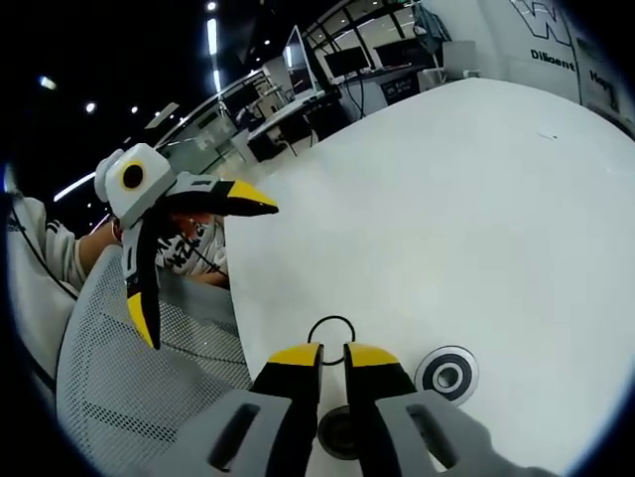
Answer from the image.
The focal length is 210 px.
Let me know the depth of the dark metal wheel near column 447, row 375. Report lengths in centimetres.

9.2 cm

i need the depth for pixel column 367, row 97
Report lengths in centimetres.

165.3 cm

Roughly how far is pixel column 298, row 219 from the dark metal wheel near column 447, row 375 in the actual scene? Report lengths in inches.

10.4 in

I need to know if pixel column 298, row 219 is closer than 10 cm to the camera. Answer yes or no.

no

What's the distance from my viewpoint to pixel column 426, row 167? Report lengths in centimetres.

25.3 cm

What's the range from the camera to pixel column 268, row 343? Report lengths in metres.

0.184 m

